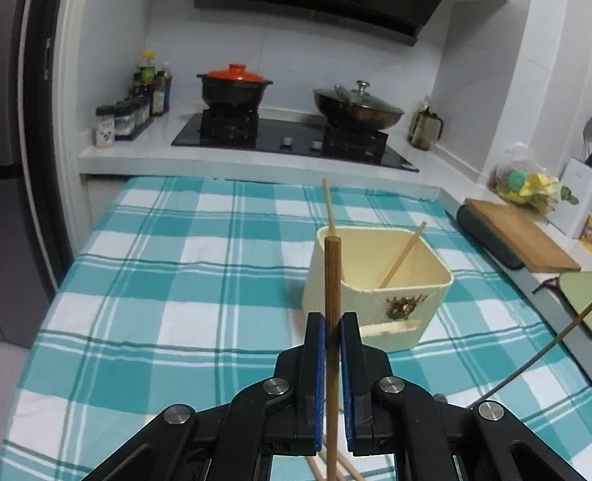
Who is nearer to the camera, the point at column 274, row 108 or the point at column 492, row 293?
The point at column 492, row 293, by the look of it.
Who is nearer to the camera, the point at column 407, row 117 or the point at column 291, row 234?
The point at column 291, row 234, by the look of it.
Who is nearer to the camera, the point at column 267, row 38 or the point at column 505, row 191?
The point at column 505, row 191, by the look of it.
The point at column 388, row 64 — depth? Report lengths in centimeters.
It's about 116.9 centimetres away.
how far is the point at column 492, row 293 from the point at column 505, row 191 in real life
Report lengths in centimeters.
53.4 centimetres or so.
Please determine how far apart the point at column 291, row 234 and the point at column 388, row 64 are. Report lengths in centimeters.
Somewhere around 99.5 centimetres.
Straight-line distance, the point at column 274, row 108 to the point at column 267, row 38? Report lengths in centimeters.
Estimated: 29.5 centimetres.
